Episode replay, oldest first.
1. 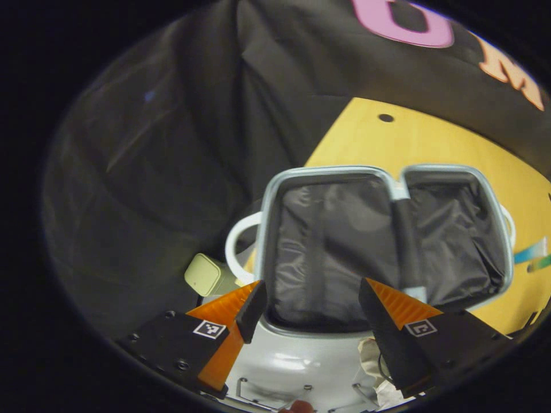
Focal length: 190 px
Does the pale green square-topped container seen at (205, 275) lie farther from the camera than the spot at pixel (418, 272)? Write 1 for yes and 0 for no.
1
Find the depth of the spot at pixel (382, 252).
224 mm
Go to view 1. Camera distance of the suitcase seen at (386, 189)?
266 mm
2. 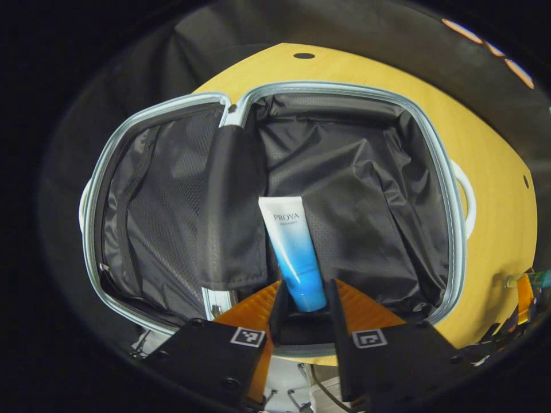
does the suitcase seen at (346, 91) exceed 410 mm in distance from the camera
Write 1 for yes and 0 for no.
0
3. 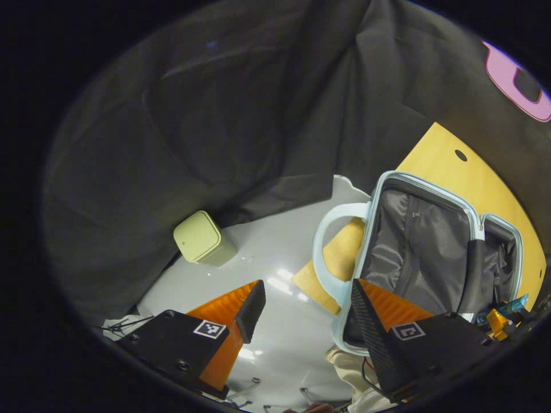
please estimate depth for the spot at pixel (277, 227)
1081 mm
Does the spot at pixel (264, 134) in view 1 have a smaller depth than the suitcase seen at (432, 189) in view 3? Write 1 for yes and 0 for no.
0
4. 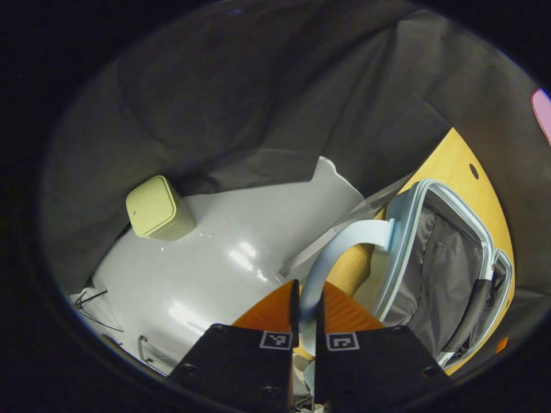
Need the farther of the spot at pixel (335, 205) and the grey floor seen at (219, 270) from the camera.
the spot at pixel (335, 205)
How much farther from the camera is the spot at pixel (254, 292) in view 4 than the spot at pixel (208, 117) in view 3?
445 mm
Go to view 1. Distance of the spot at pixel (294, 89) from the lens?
585 mm
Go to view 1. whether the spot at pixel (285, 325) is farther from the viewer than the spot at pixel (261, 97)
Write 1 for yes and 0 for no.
0
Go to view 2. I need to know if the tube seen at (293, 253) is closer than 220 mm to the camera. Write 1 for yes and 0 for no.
1
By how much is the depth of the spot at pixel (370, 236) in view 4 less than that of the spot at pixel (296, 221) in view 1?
177 mm
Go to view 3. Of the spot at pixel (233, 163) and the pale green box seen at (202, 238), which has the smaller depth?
the spot at pixel (233, 163)
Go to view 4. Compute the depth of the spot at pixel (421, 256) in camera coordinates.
152 mm
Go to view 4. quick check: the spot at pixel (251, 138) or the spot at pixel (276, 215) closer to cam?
the spot at pixel (251, 138)
